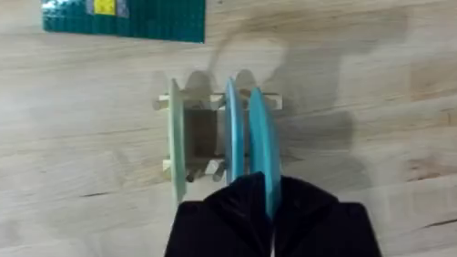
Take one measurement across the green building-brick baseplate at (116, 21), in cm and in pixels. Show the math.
Real span ≈ 16.1 cm
Endpoints: (43, 21), (204, 21)
Span in the image = 204 − 43 = 161 px
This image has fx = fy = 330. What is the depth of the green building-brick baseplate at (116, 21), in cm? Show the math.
Distance = focal length × real span ÷ span in the image = 330 × 16.1 ÷ 161 = 33.0 cm
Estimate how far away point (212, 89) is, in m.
0.35
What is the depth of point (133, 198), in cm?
37.4
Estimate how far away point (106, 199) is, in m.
0.37
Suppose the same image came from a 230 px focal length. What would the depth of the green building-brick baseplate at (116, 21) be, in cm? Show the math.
Distance = focal length × real span ÷ span in the image = 230 × 16.1 ÷ 161 = 23.0 cm
